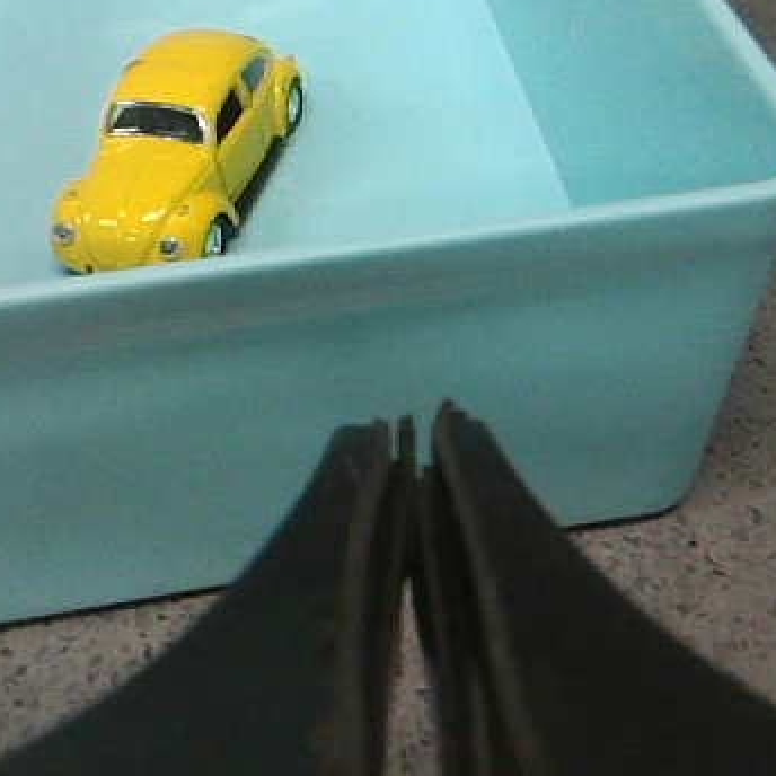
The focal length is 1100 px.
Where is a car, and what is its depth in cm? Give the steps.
Position in the image: (197, 109)
Endpoints: (104, 123), (241, 193)
Span in the image = sqrt((241 - 104)^2 + (193 - 123)^2) = 154 px
Real span: about 4.3 cm
Distance = focal length * real span / span in the image = 1100 * 4.3 / 154 = 30.7 cm
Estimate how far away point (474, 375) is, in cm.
19.9
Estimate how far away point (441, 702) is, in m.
0.10
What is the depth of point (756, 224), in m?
0.18
